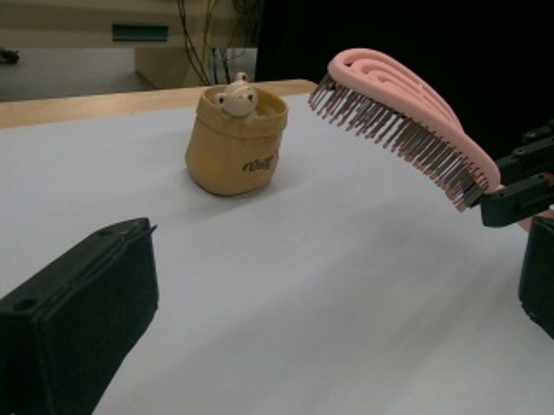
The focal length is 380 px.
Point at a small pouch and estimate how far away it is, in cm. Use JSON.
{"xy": [236, 147], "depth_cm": 30.9}
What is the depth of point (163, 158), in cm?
36.1
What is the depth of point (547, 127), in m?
0.270
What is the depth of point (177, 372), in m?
0.203
